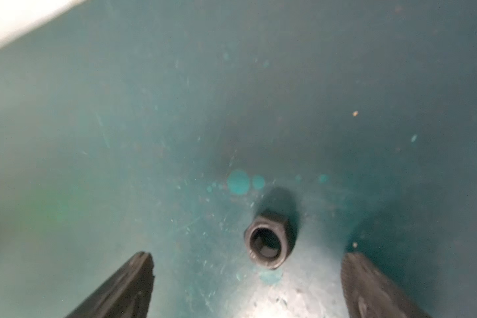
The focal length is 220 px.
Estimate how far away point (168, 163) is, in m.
0.141
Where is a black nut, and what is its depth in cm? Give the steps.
Position in the image: (268, 236)
Endpoints: (253, 261), (286, 217)
Size in pixels = √((286 - 253)² + (261 - 217)²) = 55 px
Physical size ≈ 2.6 cm
Distance from the camera = focal length × physical size / size in pixels = 220 × 2.6 / 55 = 10.4 cm
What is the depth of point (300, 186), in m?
0.108
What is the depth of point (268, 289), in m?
0.114
